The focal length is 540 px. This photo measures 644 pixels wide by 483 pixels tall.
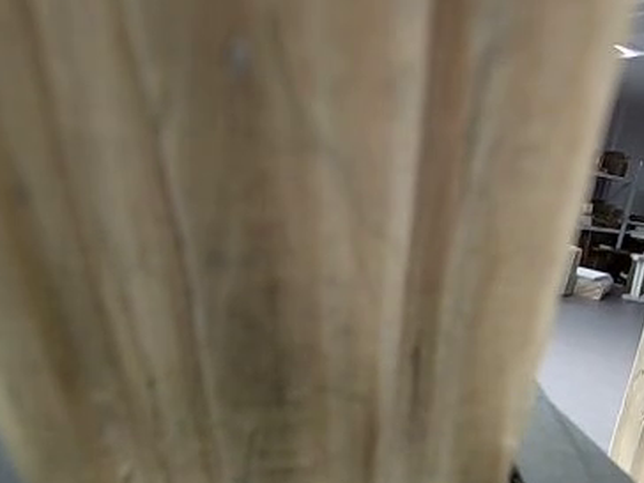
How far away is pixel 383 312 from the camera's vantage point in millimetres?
49

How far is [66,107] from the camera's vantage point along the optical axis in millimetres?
41

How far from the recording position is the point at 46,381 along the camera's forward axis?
1.87 inches

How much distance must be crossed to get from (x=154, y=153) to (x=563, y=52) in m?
0.03

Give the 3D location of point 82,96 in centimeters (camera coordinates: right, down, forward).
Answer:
(-1.8, -1.1, 4.1)

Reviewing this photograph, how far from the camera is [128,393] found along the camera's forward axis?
49 millimetres

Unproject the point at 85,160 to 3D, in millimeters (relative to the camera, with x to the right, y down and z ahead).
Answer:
(-19, -6, 42)

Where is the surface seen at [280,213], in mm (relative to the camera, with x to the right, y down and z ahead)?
(-3, -2, 45)

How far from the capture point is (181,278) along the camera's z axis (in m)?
0.05

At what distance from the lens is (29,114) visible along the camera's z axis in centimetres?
4.0

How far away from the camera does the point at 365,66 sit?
4.2cm

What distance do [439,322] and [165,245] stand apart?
0.084 ft

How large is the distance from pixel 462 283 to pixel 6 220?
39 mm

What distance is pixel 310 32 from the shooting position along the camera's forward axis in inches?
1.62

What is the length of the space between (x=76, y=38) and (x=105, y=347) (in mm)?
26

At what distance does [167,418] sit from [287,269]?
0.064ft

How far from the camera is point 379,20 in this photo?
1.64 inches
